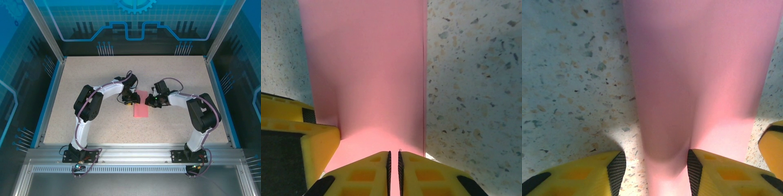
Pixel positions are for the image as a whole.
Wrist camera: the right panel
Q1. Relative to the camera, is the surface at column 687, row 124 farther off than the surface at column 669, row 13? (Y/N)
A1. Y

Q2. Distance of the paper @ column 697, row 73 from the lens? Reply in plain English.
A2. I'd say 8.3 cm.

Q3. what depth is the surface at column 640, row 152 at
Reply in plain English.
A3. 9.5 cm.

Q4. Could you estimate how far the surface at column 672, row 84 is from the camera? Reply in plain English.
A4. Close to 8.0 cm.

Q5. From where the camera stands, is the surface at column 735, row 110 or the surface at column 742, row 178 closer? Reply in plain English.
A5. The surface at column 742, row 178 is closest.

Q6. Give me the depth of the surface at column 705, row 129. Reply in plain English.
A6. The depth is 10.3 cm.

